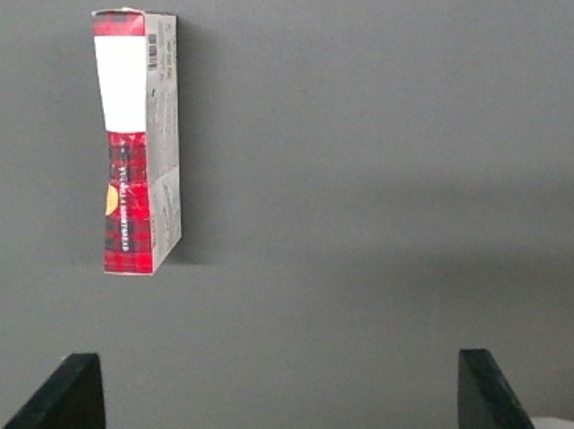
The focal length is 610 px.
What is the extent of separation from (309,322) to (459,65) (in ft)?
0.920

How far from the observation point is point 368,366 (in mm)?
612

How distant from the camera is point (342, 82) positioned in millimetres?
529

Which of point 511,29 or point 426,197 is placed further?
point 426,197

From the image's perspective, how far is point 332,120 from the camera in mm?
540

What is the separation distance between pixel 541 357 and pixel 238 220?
0.328 m

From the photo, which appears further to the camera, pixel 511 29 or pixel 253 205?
pixel 253 205

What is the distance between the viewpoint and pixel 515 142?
53.6 centimetres

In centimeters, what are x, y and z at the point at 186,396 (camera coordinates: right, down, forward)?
(-9.9, 18.0, 63.0)

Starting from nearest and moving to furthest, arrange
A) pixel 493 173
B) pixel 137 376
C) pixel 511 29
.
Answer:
pixel 511 29 → pixel 493 173 → pixel 137 376

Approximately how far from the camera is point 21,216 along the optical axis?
579 mm

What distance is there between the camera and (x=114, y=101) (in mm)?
447

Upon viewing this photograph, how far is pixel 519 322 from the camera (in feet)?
1.940

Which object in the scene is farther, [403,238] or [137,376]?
[137,376]

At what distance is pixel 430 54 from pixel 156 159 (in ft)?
0.817

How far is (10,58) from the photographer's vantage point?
0.534m

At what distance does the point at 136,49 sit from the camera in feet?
1.418

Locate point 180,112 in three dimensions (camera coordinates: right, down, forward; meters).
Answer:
(-0.094, -0.092, 0.541)

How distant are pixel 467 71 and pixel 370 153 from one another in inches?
4.42

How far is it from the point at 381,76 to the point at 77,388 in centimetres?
44.2

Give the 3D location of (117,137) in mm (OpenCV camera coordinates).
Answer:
(-126, -58, 458)

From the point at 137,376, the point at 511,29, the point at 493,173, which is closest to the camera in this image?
the point at 511,29

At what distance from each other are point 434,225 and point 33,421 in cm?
48.5
